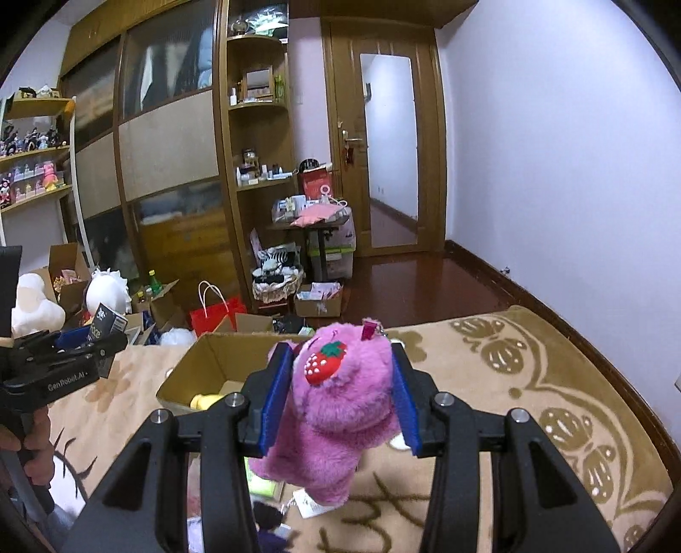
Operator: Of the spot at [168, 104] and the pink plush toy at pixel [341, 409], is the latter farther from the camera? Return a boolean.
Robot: False
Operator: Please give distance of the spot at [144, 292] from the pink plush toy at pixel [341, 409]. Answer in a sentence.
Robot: That's roughly 4.6 ft.
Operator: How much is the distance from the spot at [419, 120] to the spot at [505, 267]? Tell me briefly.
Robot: About 4.1 ft.
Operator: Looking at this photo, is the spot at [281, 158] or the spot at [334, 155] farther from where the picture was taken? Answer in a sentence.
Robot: The spot at [334, 155] is further away.
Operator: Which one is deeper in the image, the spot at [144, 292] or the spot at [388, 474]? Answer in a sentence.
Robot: The spot at [144, 292] is further.
